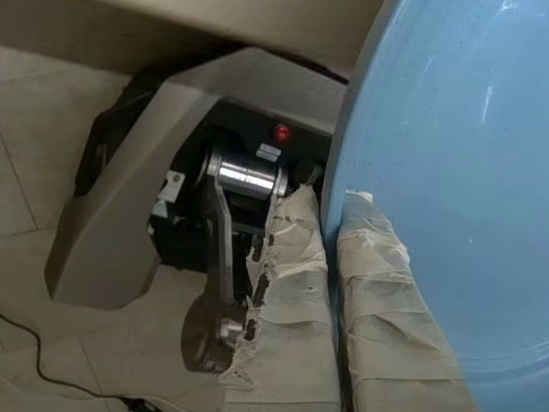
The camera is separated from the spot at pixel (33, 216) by 46.9 inches.
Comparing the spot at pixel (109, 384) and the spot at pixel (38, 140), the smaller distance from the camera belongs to the spot at pixel (38, 140).
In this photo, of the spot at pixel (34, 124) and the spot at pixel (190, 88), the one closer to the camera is the spot at pixel (190, 88).
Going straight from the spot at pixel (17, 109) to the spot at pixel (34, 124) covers 1.6 inches.
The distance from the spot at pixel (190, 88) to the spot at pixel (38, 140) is 16.4 inches.
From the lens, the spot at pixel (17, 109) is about 42.1 inches away.
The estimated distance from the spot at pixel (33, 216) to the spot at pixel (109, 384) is 23.2 inches.
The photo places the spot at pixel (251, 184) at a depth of 40.7 inches.
